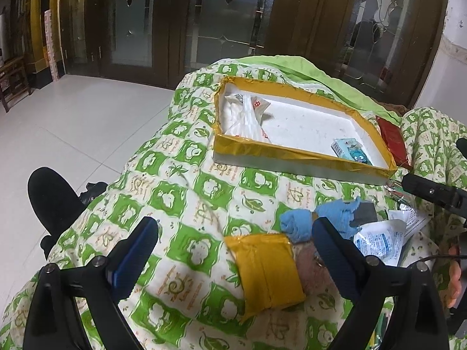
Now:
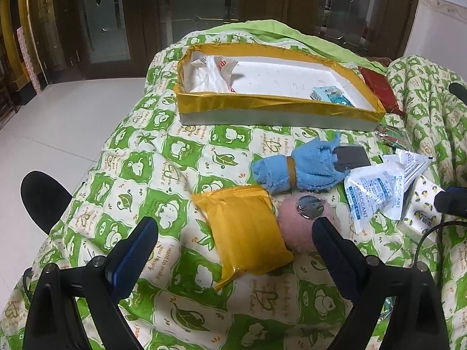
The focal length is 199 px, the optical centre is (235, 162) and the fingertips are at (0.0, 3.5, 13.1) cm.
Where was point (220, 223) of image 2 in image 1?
[250, 266]
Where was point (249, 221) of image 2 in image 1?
[274, 266]
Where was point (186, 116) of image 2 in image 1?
[220, 155]
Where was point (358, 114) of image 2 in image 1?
[373, 171]
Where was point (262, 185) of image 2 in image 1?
[287, 234]
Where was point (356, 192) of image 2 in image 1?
[362, 244]
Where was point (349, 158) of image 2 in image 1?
[361, 214]
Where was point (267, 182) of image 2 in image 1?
[293, 233]
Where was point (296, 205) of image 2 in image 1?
[313, 254]
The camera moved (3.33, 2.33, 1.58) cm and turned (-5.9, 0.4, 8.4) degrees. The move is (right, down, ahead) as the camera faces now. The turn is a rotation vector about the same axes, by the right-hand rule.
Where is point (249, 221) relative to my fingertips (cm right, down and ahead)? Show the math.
In image 1: (274, 266)
Lens distortion: too large to triangulate
Estimated depth: about 13.8 cm
Right of the camera: about 1.0 cm
Down from the camera: about 4.3 cm
Offset = (right, down, depth) - fingertips = (1.0, 4.3, 13.8) - (0.0, 3.5, 13.1) = (1.0, 0.8, 0.7) cm
Would closing now pinch that exact spot? yes
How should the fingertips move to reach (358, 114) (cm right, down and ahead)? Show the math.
In image 1: (373, 171)
Lens distortion: too large to triangulate
Estimated depth: about 22.4 cm
Right of the camera: about 16.5 cm
Down from the camera: about -6.4 cm
Offset = (right, down, depth) - fingertips = (16.5, -6.4, 22.4) - (0.0, 3.5, 13.1) = (16.5, -9.9, 9.3) cm
Would closing now pinch that exact spot? no
